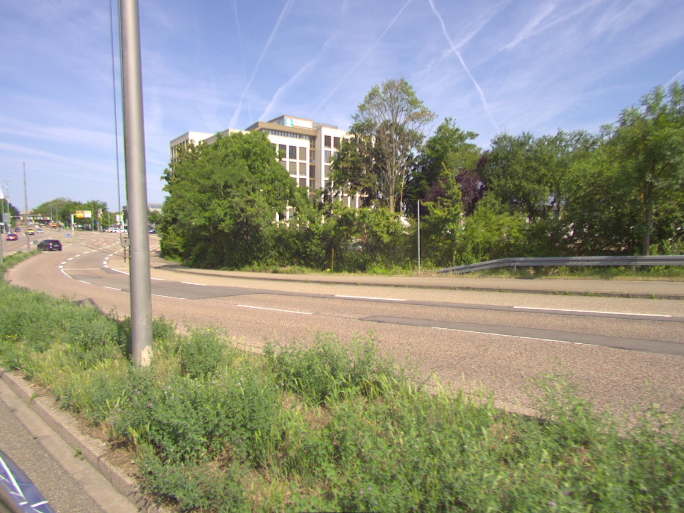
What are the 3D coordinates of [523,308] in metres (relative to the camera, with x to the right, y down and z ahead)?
(4.20, 1.18, 9.86)

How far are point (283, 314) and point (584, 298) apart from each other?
8.09 metres

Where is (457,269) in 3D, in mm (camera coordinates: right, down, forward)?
(6239, 673, 23091)

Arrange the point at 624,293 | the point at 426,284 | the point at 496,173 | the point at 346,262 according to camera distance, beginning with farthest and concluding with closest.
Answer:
the point at 496,173 > the point at 346,262 > the point at 426,284 > the point at 624,293

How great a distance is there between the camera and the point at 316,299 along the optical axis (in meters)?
13.1

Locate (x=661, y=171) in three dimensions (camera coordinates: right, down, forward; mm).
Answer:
(10633, -2763, 14173)

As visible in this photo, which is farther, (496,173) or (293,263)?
(496,173)

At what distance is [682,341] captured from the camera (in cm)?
585

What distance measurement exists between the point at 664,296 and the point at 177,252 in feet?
156

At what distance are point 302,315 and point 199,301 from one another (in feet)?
17.5

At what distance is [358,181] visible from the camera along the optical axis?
46.9 m

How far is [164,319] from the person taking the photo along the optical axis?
910 centimetres

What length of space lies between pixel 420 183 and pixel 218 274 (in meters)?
22.6

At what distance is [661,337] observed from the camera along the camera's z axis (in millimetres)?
6084

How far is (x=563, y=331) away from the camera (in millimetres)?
6590

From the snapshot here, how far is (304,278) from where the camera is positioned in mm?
24095

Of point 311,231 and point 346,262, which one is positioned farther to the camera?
point 346,262

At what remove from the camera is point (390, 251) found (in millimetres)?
25884

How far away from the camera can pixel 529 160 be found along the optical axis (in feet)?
94.2

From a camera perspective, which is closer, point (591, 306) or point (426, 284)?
point (591, 306)

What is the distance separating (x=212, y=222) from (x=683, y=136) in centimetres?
3228

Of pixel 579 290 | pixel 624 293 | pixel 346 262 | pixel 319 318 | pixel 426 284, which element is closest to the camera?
pixel 319 318

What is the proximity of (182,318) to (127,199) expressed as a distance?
5351 millimetres
